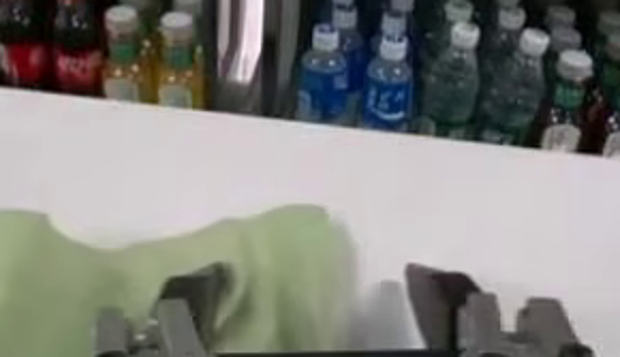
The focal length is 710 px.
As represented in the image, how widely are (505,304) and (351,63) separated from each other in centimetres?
67.3

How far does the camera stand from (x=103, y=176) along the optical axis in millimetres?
268

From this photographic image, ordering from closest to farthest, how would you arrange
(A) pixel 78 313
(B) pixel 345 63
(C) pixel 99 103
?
(A) pixel 78 313 → (C) pixel 99 103 → (B) pixel 345 63

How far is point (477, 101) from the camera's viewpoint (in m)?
0.888

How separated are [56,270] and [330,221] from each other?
3.70 inches

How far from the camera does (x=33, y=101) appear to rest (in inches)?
11.91

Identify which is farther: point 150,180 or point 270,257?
point 150,180

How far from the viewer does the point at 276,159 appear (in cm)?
28.4

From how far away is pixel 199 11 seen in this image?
885mm

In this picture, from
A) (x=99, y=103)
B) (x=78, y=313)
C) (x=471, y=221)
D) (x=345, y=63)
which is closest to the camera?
(x=78, y=313)

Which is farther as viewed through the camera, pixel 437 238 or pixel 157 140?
pixel 157 140

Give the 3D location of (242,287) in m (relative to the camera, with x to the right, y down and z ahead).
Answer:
(-0.022, 0.035, 0.233)

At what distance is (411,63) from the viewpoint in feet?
2.950

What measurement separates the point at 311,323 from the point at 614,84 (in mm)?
755

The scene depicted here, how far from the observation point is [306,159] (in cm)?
28.5

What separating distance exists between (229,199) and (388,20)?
0.669 metres

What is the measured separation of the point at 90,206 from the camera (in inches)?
10.05

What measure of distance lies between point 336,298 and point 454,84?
0.672m

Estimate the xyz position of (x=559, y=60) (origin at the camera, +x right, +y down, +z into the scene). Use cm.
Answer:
(29.3, -13.9, 83.1)

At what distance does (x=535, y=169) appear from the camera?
0.958 feet

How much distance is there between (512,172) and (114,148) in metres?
0.161

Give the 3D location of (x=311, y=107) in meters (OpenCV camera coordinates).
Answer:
(0.001, -0.090, 0.889)
